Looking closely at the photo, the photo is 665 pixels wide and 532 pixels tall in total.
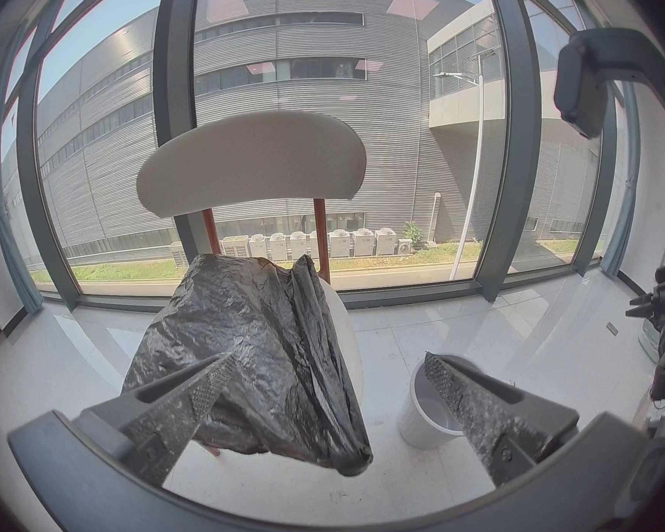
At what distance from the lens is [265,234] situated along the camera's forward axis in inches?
33.54

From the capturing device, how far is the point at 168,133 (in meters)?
0.45

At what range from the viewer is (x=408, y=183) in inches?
31.36

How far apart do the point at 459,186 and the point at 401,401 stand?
36.94 inches

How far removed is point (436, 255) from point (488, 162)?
54.8cm

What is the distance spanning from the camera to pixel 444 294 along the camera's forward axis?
101.6cm

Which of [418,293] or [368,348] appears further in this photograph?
[418,293]

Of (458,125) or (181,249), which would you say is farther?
(181,249)

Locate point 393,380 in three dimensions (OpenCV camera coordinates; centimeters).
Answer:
(22.4, 41.9, 66.0)

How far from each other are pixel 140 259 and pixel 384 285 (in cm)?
136.5

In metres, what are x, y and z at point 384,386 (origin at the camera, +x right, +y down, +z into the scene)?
(0.187, 0.431, 0.642)

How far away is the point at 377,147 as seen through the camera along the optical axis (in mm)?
711

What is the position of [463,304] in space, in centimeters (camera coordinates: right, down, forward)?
(72.6, 21.7, 99.5)

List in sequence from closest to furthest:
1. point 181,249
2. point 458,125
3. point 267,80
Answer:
point 267,80
point 458,125
point 181,249

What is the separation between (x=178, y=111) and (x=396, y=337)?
4.006 ft

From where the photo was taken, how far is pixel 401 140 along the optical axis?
70.2 centimetres

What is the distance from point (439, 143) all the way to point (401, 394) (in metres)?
1.00

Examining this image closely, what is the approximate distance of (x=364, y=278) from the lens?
1018mm

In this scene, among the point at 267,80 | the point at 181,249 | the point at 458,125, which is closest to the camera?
the point at 267,80

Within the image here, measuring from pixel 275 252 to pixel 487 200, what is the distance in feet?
3.66

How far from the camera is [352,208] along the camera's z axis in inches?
32.82

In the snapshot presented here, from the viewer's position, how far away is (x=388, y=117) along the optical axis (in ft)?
2.12

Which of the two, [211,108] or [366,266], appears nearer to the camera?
[211,108]
